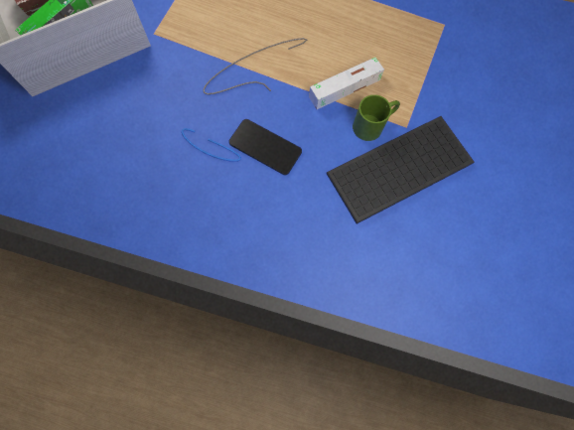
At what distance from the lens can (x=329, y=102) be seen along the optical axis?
3.345 ft

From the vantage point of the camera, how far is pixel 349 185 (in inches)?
37.66

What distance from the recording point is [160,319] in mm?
1537

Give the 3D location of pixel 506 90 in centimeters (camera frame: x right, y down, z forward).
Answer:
(52.1, -29.5, 104.8)

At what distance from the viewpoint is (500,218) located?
958 millimetres

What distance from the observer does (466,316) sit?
89.9cm

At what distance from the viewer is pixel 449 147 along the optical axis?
0.984 metres

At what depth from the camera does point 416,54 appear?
1070 millimetres

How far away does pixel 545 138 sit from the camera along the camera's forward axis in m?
1.014

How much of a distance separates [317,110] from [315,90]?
5.2cm

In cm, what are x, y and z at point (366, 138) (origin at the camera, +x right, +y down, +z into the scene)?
(17.9, -17.2, 99.0)

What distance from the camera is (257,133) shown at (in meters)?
0.993

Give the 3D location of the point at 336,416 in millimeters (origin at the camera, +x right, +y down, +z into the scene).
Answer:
(158, 647, 1466)
